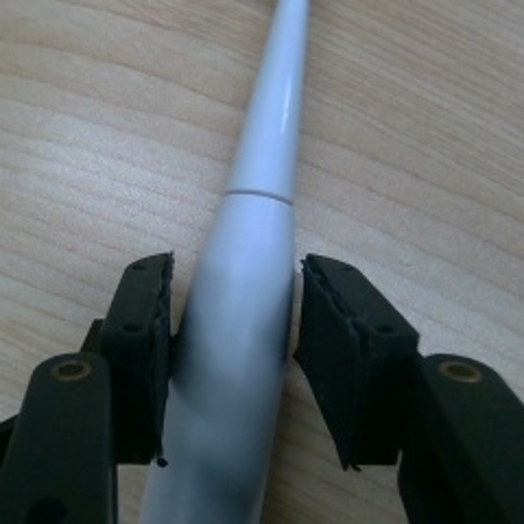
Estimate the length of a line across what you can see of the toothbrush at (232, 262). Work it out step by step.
Real size ≈ 1.9 cm
Endpoints: (199, 257), (293, 273)
Apparent size = √((293 - 199)² + (273 - 257)²) = 95 px
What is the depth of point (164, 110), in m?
0.122
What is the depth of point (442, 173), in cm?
12.0
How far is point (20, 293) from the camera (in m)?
0.118
